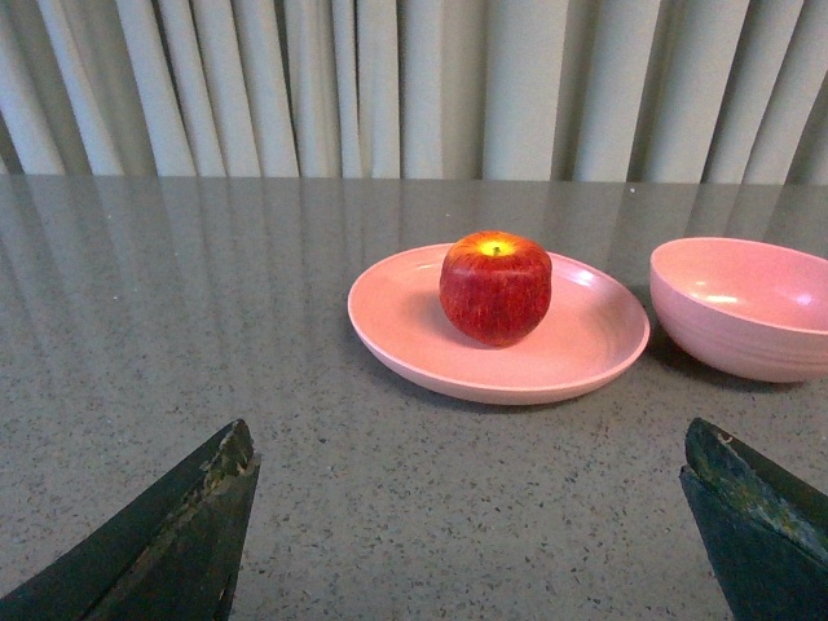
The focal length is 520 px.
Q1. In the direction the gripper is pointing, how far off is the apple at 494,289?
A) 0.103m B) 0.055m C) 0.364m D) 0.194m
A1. D

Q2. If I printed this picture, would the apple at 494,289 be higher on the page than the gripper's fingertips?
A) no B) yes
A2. B

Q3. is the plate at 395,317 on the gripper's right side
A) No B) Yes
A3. A

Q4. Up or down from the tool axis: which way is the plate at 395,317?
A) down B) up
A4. A

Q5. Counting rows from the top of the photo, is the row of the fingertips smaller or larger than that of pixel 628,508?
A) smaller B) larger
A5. A

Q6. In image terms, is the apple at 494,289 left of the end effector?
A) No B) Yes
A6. A

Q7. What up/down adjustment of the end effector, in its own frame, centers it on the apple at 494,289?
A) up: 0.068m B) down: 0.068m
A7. B

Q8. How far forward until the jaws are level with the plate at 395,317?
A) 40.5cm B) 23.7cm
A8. B

